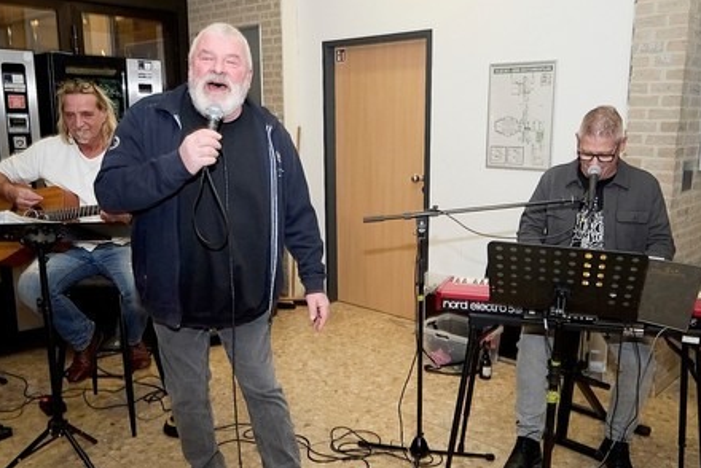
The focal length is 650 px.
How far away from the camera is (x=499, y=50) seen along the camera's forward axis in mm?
3711

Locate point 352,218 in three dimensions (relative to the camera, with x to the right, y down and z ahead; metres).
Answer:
(0.02, -0.11, 4.79)

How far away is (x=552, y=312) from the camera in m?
1.89

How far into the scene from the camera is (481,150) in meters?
3.88

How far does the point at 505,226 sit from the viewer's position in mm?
3771

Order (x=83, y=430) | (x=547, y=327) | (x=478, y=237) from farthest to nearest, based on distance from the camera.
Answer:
(x=478, y=237), (x=83, y=430), (x=547, y=327)

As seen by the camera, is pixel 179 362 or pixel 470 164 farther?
pixel 470 164

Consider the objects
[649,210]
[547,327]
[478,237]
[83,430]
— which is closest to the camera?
[547,327]

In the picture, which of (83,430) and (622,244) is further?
(83,430)

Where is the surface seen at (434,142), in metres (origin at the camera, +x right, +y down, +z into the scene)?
(0.53, -0.57, 4.11)

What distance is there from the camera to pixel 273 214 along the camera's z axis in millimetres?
2053

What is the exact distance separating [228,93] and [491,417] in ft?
6.30

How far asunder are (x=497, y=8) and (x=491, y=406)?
217cm

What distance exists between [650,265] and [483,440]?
1.25 metres

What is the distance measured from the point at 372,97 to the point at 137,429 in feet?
8.64

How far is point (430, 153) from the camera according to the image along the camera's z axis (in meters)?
4.14

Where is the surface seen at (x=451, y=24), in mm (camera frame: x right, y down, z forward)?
(599, -1236, 3900)

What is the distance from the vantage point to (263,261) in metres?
2.05

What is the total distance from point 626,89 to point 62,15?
3783mm

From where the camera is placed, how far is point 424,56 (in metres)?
4.12

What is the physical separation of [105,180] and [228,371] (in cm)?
188

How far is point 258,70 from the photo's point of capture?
16.3 ft

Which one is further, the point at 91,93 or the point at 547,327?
the point at 91,93
